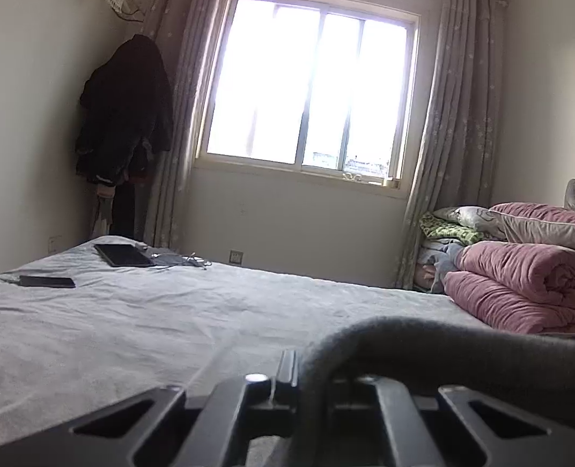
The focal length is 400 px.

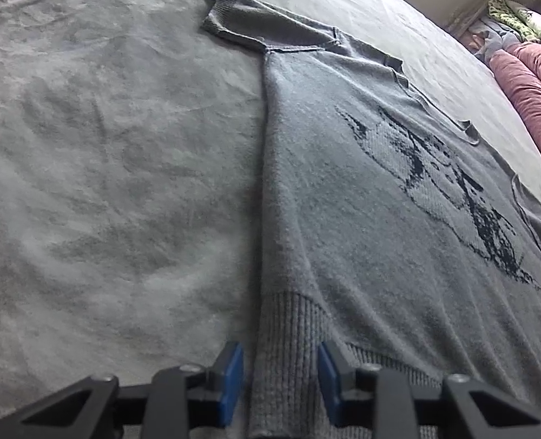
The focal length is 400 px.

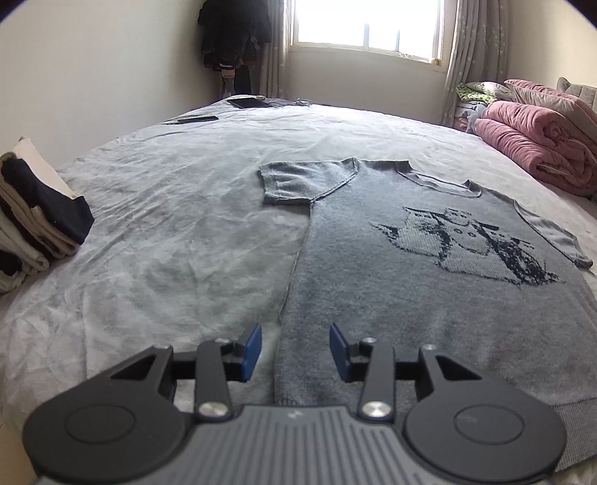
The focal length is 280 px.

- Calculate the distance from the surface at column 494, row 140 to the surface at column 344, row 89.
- ~5.2ft
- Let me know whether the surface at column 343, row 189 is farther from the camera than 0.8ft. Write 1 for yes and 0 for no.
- 1
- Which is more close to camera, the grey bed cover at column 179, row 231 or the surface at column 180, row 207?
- The grey bed cover at column 179, row 231
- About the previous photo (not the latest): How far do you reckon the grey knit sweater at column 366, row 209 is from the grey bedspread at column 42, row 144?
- ~0.7ft
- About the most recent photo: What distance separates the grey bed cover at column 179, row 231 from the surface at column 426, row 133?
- ~3.5ft
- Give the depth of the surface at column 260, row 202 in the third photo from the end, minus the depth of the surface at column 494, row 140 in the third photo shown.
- 5.4ft
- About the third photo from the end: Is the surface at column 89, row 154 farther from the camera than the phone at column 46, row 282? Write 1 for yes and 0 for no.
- 1
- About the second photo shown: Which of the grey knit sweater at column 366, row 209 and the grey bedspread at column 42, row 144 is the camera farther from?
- The grey knit sweater
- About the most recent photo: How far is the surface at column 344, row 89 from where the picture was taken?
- ~7.0ft
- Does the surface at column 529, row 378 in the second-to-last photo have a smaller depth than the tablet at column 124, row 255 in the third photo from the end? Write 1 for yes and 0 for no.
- 1
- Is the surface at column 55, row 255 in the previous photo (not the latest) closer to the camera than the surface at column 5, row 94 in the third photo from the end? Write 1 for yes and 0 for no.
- 1
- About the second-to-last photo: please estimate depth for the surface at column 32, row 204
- ~0.5ft
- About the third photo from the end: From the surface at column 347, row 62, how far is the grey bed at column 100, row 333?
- ~8.5ft
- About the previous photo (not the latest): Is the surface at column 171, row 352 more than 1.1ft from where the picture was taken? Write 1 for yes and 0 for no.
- 0
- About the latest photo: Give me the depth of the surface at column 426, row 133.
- ~3.2ft
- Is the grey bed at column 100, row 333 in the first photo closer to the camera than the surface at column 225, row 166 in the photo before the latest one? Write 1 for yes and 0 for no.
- 0
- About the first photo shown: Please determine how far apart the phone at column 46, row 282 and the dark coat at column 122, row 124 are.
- ~4.8ft
